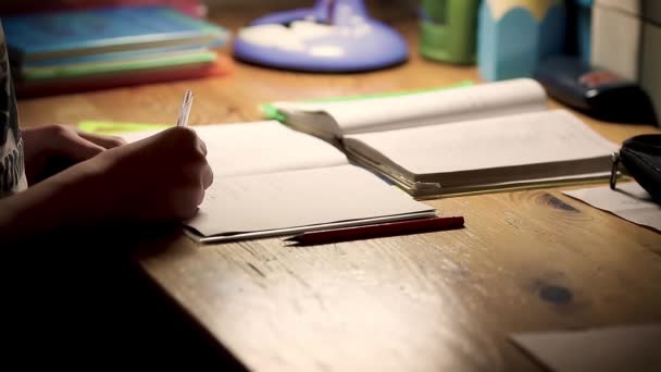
Query: From where this photo was taken, how far away is the open book located at (461,137)?
Result: About 1.28 meters.
Query: From where this photo was taken, how far away is pixel (254,262)?
Result: About 1.06 meters.
Query: From where this photo was taken, how far away is pixel (216,110)?
Result: About 1.45 meters.
Query: From where this photo was taken, how far away is pixel (101,62)?
Result: About 1.53 meters.
Query: From where this photo was taken, how far away is pixel (111,21)?
Result: About 1.61 meters.
